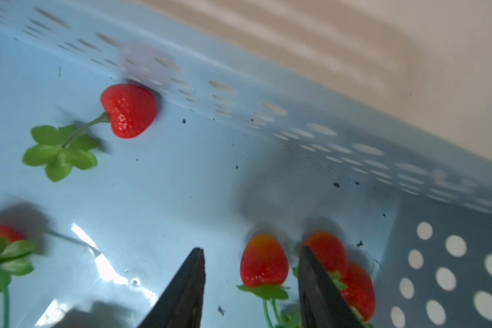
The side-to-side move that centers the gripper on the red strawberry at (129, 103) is 5.6 cm to the left.
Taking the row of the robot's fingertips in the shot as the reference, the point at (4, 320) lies below it.
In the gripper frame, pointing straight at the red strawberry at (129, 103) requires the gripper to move up.
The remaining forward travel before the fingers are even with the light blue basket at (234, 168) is 4.5 cm.
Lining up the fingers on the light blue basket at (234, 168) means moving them 0.7 cm to the left and 1.5 cm up.
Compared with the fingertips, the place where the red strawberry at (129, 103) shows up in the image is higher.
